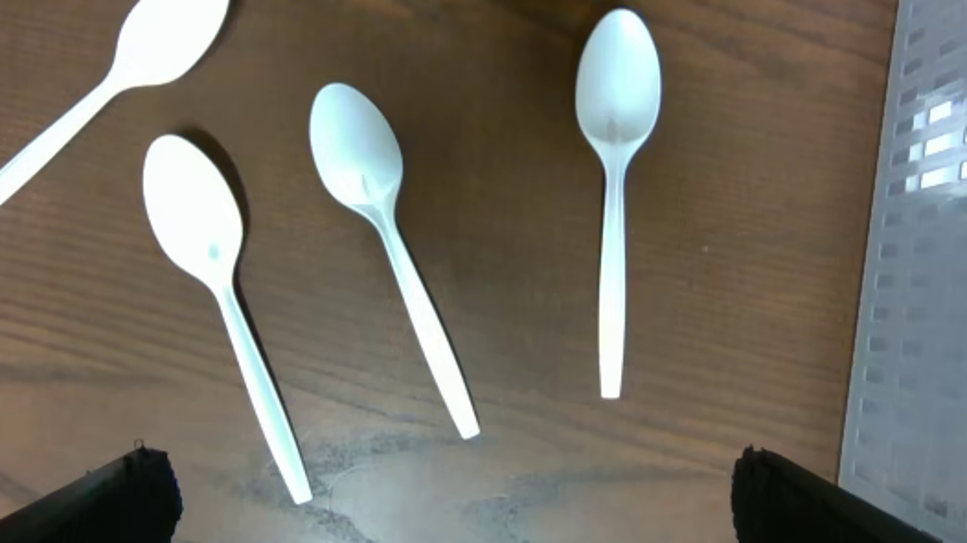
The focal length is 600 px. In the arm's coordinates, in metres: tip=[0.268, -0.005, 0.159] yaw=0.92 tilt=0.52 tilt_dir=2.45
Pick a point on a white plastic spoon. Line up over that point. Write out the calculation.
White plastic spoon: pixel (616, 102)
Spot straight below the gripper: (437, 371)
Error right in the picture ≈ 0.077 m
Error up in the picture ≈ 0.119 m
Picture right, in the arm's axes = (cos(yaw), sin(yaw)) = (cos(0.92), sin(0.92)) = (0.606, 0.796)
Picture up, in the arm's axes = (-sin(yaw), cos(yaw)) = (-0.796, 0.606)
Move = error right · picture right + error up · picture up = 0.077 · (0.606, 0.796) + 0.119 · (-0.796, 0.606) = (-0.048, 0.133) m
New position = tip + move = (0.268, -0.005) + (-0.048, 0.133) = (0.220, 0.128) m
Distance to move = √((-0.048)² + 0.133²) = 0.141 m
Lined up before the move (within 0.02 m)? 0.141 ≥ 0.02, so no
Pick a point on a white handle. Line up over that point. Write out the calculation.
White handle: pixel (256, 378)
Spot straight below the gripper: (437, 371)
Error right in the picture ≈ -0.080 m
Error up in the picture ≈ -0.003 m
Picture right, in the arm's axes = (cos(yaw), sin(yaw)) = (cos(0.92), sin(0.92)) = (0.606, 0.796)
Picture up, in the arm's axes = (-sin(yaw), cos(yaw)) = (-0.796, 0.606)
Move = error right · picture right + error up · picture up = -0.080 · (0.606, 0.796) + (-0.003) · (-0.796, 0.606) = (-0.046, -0.065) m
New position = tip + move = (0.268, -0.005) + (-0.046, -0.065) = (0.222, -0.070) m
Distance to move = √((-0.046)² + (-0.065)²) = 0.080 m
Lined up before the move (within 0.02 m)? 0.080 ≥ 0.02, so no
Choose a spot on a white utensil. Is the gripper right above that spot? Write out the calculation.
White utensil: pixel (355, 144)
Spot straight below the gripper: (437, 371)
Error right in the picture ≈ -0.037 m
Error up in the picture ≈ 0.100 m
Picture right, in the arm's axes = (cos(yaw), sin(yaw)) = (cos(0.92), sin(0.92)) = (0.606, 0.796)
Picture up, in the arm's axes = (-sin(yaw), cos(yaw)) = (-0.796, 0.606)
Move = error right · picture right + error up · picture up = -0.037 · (0.606, 0.796) + 0.100 · (-0.796, 0.606) = (-0.102, 0.031) m
New position = tip + move = (0.268, -0.005) + (-0.102, 0.031) = (0.166, 0.026) m
Distance to move = √((-0.102)² + 0.031²) = 0.107 m
Lined up (within 0.02 m)? 0.107 ≥ 0.02, so no
